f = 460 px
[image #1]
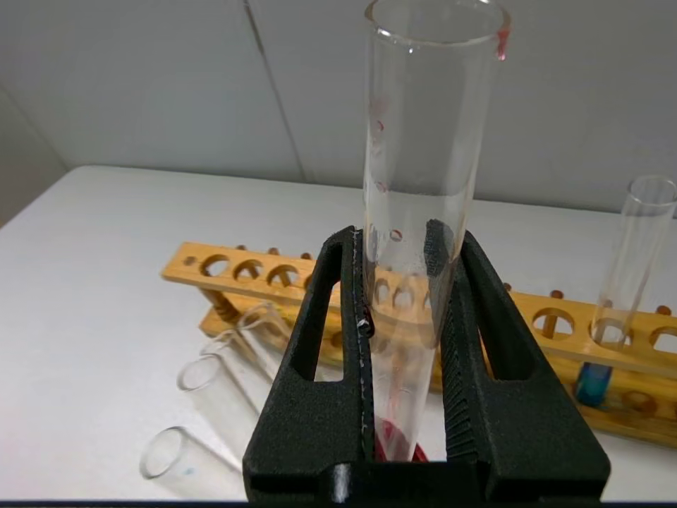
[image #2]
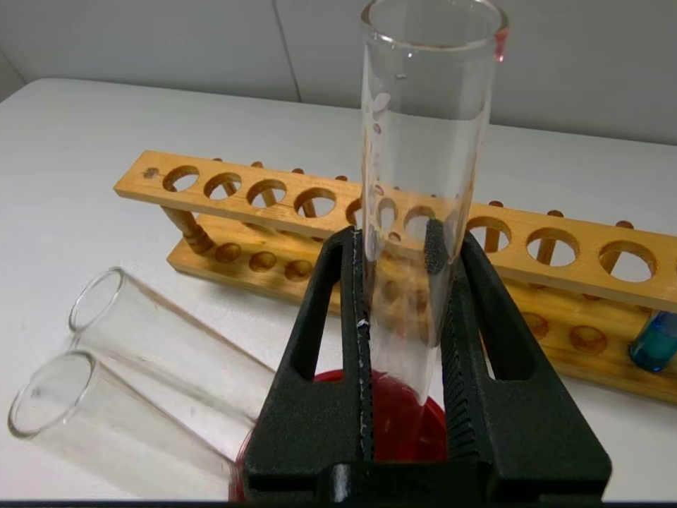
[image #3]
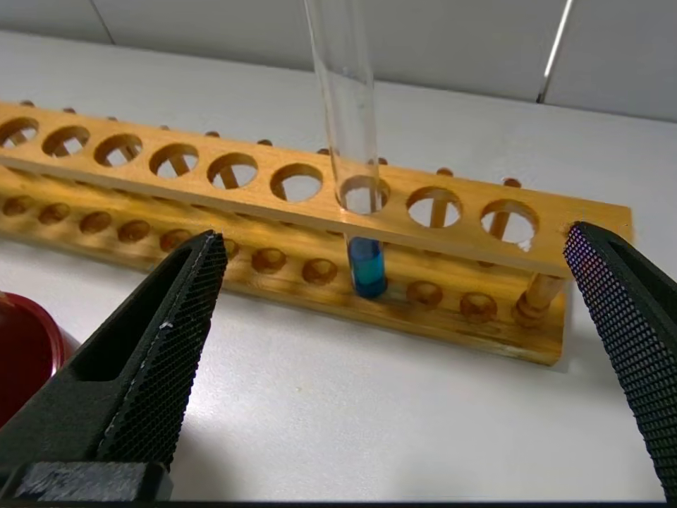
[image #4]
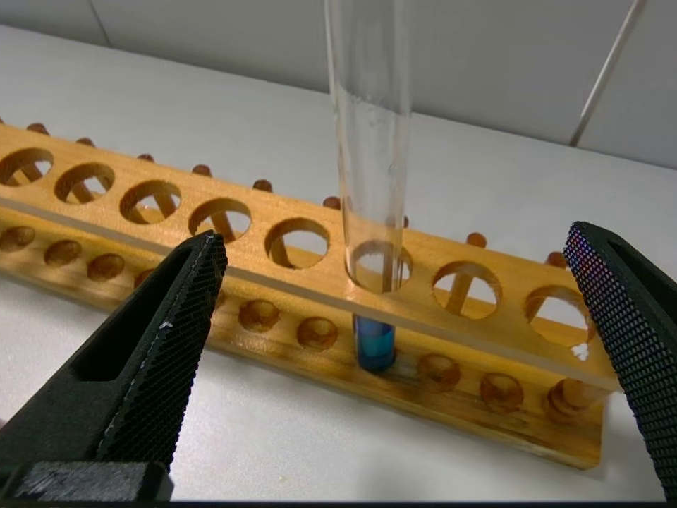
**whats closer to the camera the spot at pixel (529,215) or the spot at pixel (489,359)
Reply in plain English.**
The spot at pixel (489,359), it seems.

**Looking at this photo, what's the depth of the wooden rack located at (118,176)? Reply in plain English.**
18.2 cm.

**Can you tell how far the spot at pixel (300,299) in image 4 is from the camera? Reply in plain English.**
Roughly 23.1 cm.

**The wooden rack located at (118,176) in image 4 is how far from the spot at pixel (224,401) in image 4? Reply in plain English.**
11.0 cm or so.

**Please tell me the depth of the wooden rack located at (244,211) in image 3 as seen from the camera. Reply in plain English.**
Estimated at 19.8 cm.

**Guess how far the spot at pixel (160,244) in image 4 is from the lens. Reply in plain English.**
Approximately 16.3 cm.

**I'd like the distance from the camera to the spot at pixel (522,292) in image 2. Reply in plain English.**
Its depth is about 26.8 cm.

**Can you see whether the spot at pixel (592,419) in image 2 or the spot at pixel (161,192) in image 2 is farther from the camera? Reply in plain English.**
The spot at pixel (161,192) in image 2, by depth.

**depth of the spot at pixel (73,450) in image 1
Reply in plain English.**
35.5 cm.

